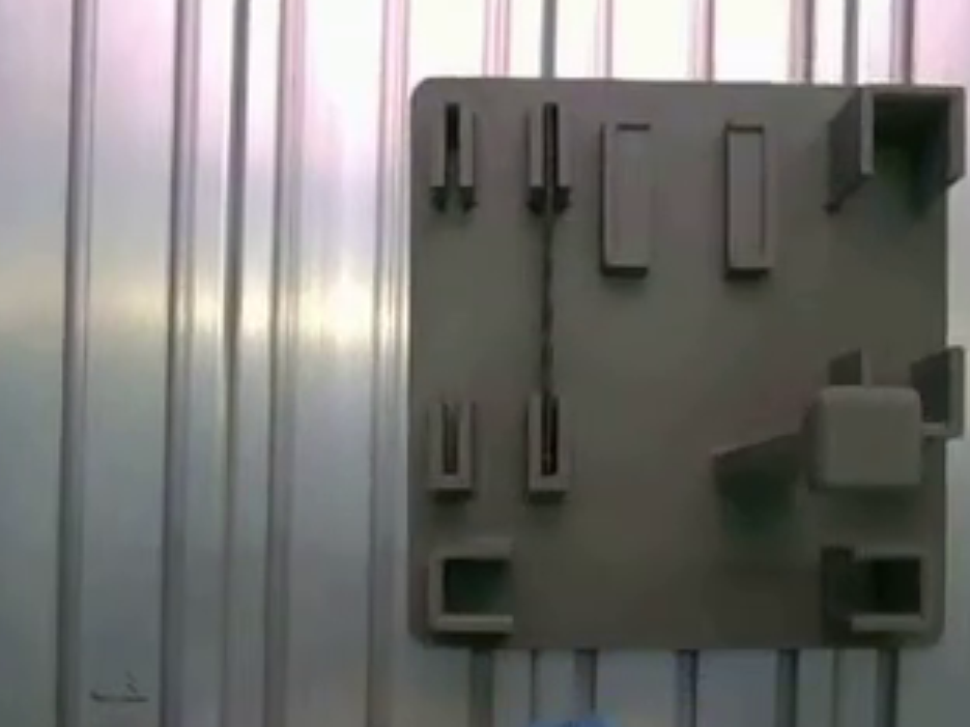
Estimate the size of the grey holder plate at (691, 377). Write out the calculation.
True span: about 21.6 cm
Opposite edges: (682, 648), (690, 85)
Span in pixels = sqrt((690 - 682)^2 + (648 - 85)^2) = 563 px
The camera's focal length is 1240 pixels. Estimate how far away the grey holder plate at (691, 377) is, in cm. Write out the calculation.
Distance = focal length * true span / span in pixels = 1240 * 21.6 / 563 = 47.6 cm
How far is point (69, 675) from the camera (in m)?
0.477
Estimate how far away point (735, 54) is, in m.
0.483
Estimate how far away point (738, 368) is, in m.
0.474
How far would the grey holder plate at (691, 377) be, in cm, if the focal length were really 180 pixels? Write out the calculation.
Distance = focal length * true span / span in pixels = 180 * 21.6 / 563 = 6.9 cm
